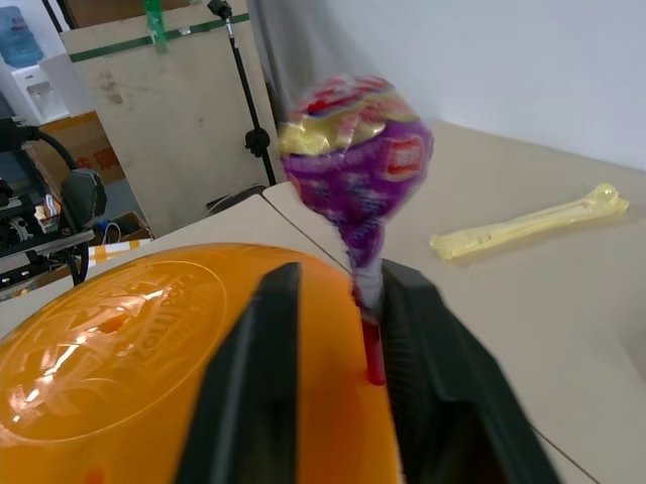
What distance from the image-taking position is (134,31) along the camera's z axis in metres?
0.87

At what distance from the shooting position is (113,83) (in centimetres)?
89.2

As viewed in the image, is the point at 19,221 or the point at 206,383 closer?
the point at 206,383

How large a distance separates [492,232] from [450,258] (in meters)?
0.05

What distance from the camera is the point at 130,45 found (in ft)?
2.88

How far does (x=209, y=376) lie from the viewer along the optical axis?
0.213ft

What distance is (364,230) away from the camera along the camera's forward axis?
82 mm

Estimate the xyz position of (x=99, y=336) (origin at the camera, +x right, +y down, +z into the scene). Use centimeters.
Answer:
(-7.7, 3.4, 14.0)

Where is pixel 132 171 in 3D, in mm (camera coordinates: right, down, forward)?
(-461, -175, 989)

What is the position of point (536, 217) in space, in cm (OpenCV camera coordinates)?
(24.3, -2.7, 43.9)

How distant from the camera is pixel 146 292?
0.15 m

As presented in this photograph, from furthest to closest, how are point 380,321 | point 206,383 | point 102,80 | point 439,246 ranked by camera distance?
point 102,80, point 439,246, point 380,321, point 206,383

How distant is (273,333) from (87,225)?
19.6 centimetres

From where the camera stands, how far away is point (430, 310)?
75mm

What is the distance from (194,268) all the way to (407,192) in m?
0.10

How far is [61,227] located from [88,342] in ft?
0.39

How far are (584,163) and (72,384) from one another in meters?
0.64

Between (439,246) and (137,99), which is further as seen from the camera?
(137,99)

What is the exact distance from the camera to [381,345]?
0.09m

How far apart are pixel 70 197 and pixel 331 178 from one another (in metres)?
0.20

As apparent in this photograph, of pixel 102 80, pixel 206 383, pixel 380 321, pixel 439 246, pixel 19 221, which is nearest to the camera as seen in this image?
pixel 206 383

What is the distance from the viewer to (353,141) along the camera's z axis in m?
0.08

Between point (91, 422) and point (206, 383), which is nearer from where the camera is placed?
point (206, 383)
